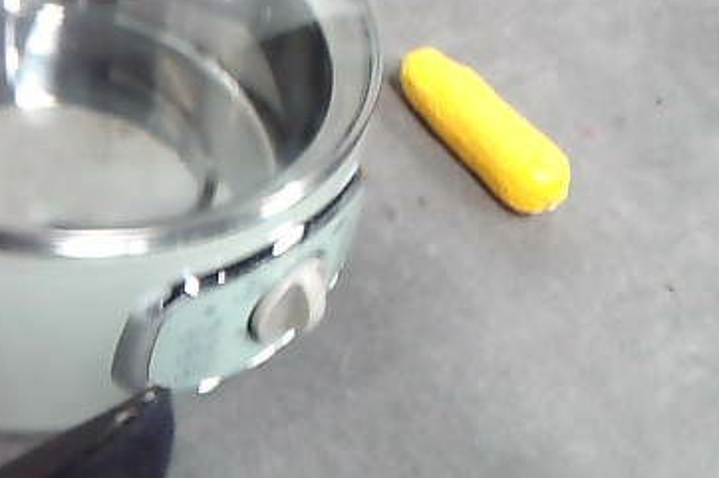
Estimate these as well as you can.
After trading the spots of the yellow corn and the lid, which way would the yellow corn have moved in the picture, left or right?

Left

Slicing the image top to bottom at a point between the lid and the yellow corn, would the lid be in the right or left half?

Left

